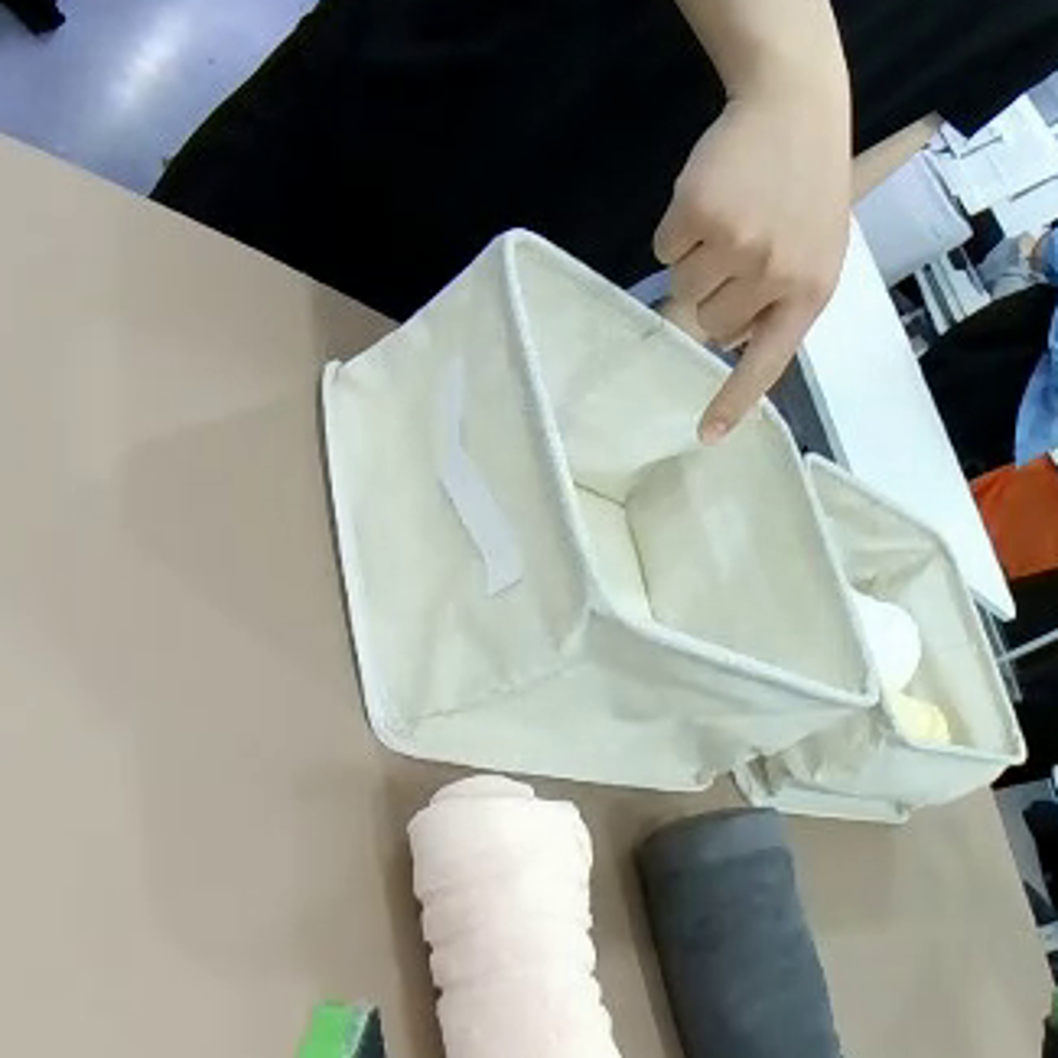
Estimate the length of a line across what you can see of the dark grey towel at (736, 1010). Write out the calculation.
Physical size ≈ 8.0 cm
Opposite edges: (677, 1028), (824, 984)
Size in pixels = √((824 − 677)² + (1028 − 984)²) = 153 px
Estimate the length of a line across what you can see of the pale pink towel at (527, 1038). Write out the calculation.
Physical size ≈ 6.5 cm
Opposite edges: (448, 1056), (607, 1020)
Size in pixels = √((607 − 448)² + (1056 − 1020)²) = 163 px
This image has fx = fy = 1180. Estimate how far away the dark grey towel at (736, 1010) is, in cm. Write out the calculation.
Distance = focal length × physical size / size in pixels = 1180 × 8.0 / 153 = 61.7 cm
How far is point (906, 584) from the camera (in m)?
1.018
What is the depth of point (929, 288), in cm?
390.9
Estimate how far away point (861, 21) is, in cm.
62.1
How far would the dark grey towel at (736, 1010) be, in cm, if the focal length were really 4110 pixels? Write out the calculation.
Distance = focal length × physical size / size in pixels = 4110 × 8.0 / 153 = 214.9 cm
